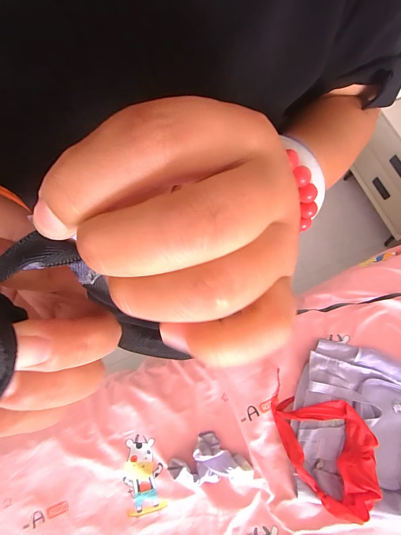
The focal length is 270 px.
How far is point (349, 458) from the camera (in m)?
0.591
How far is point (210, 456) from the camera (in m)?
0.617
